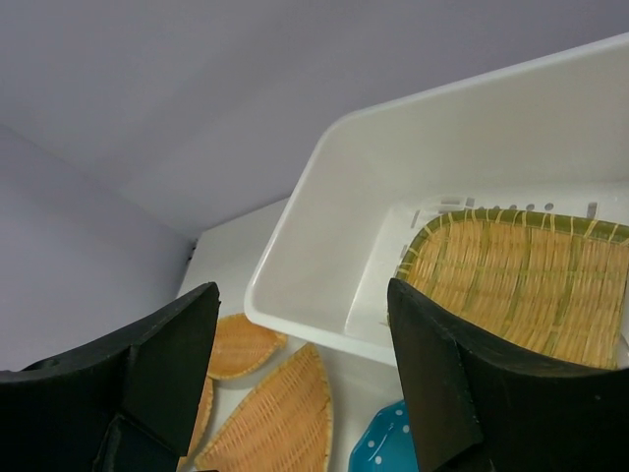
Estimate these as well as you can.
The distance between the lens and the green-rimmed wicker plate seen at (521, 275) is 0.36 metres.
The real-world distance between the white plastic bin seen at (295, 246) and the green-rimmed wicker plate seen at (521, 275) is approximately 0.24 metres.
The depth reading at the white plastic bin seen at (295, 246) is 0.45 metres.
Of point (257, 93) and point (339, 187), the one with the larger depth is point (257, 93).
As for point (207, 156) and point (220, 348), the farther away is point (207, 156).
